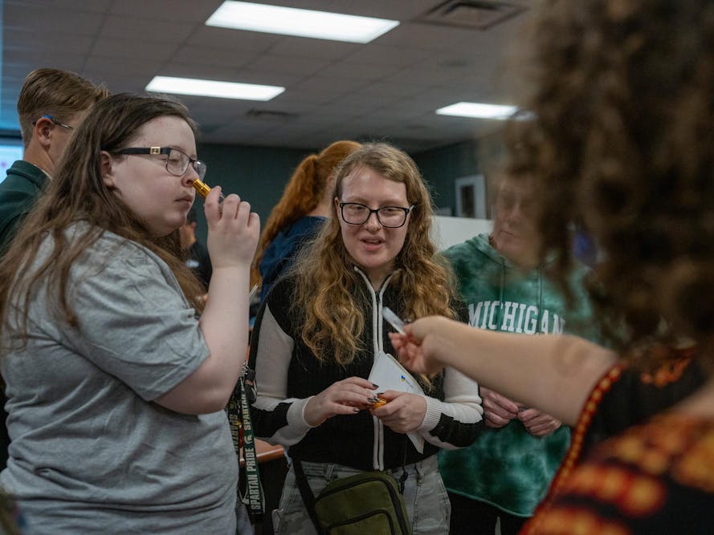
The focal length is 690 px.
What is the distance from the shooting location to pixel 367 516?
1357mm

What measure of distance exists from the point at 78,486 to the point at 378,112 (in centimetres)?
747

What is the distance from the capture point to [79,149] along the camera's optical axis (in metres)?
1.25

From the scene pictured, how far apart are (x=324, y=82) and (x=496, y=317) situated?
5.49m

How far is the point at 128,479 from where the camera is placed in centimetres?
107

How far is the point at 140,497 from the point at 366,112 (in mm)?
7451

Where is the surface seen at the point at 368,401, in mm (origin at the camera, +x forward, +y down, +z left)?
(1386, 270, -23)

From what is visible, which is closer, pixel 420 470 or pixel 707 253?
pixel 707 253

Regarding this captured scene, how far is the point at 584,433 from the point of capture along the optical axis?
0.68 m

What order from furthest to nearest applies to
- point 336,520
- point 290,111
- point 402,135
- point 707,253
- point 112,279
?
point 402,135 > point 290,111 > point 336,520 > point 112,279 > point 707,253

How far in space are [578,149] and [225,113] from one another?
318 inches

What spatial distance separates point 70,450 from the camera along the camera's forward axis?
42.0 inches

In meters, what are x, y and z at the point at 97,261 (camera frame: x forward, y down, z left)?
(1.07, -0.01, 0.40)

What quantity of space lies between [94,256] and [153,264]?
9 centimetres

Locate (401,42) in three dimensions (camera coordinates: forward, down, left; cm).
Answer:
(556, -182, -36)

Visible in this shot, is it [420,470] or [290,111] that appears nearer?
[420,470]

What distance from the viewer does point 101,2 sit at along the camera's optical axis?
15.0ft

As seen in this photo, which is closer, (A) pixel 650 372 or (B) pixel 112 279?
(A) pixel 650 372

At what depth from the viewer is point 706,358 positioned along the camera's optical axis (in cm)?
55

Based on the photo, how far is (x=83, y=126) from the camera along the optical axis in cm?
127

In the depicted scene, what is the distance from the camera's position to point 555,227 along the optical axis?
62 cm

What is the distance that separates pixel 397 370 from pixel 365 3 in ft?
12.3

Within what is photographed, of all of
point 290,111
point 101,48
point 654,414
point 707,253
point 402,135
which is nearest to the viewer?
point 707,253
